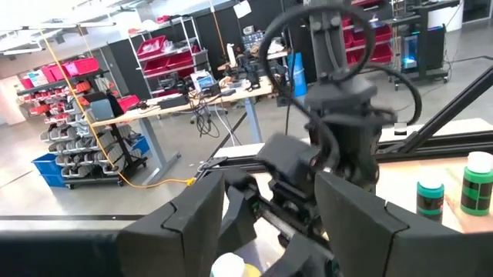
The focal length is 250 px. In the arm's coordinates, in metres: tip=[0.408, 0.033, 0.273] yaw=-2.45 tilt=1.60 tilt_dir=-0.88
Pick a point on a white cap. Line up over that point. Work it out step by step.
White cap: at (480, 161)
Going straight down, the gripper lands: below the image
Error right in the image ≈ 0.301 m
Error up in the image ≈ 0.238 m
Image right, in the arm's axes = (cos(yaw), sin(yaw)) = (cos(-2.45), sin(-2.45)) = (-0.770, -0.638)
Image up, in the arm's axes = (-sin(yaw), cos(yaw)) = (0.638, -0.770)
Move = error right × image right + error up × image up = 0.301 × (-0.770, -0.638) + 0.238 × (0.638, -0.770) = (-0.080, -0.375) m
Goal = tip + move = (0.408, 0.033) + (-0.080, -0.375) = (0.328, -0.342) m
Length of the move = √((-0.080)² + (-0.375)²) = 0.383 m
Lined up to begin with (within 0.02 m)? 0.383 ≥ 0.02, so no
